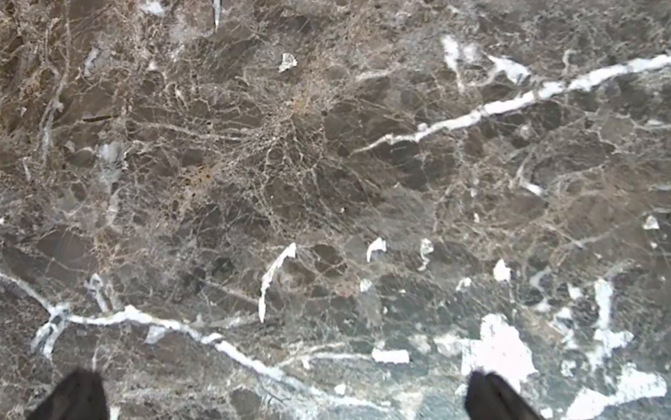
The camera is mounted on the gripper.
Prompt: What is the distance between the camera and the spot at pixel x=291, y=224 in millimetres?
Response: 275 millimetres

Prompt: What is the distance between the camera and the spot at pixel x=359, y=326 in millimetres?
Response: 279 millimetres

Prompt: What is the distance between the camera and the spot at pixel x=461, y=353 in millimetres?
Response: 277 millimetres

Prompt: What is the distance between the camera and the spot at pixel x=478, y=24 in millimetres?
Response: 256 millimetres

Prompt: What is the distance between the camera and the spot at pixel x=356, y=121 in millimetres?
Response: 266 millimetres

